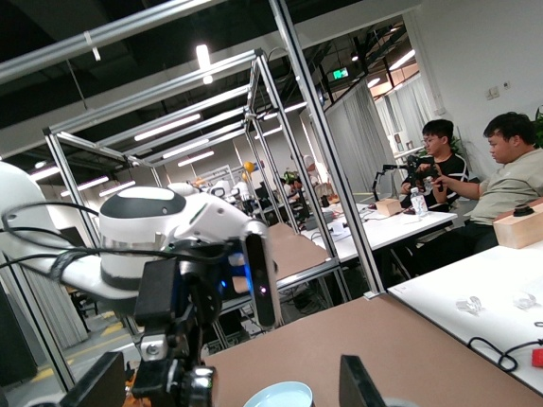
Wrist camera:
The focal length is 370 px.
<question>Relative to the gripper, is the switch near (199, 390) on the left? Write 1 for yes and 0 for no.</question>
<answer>1</answer>
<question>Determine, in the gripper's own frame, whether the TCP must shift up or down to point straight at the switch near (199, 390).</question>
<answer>down</answer>
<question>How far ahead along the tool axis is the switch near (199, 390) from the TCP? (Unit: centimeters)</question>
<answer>14.9</answer>
